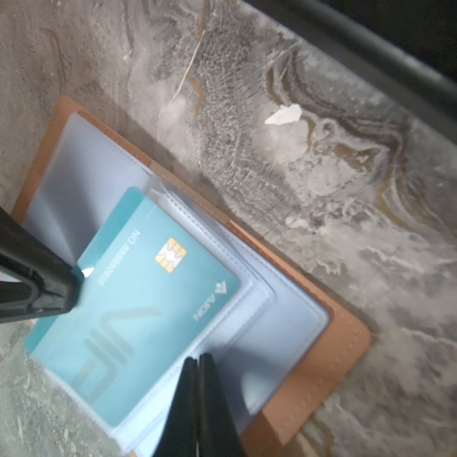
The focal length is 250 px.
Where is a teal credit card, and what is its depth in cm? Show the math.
Pixel: (157, 288)
Endpoints: (61, 379), (188, 233)
Span in the image = sqrt((188 - 61)^2 + (379 - 233)^2) = 194 px
Real span ≈ 8.2 cm
Depth = focal length * real span / span in the image = 250 * 8.2 / 194 = 10.6 cm
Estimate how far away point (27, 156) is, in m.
0.16
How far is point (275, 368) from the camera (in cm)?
8.8
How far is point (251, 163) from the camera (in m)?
0.10
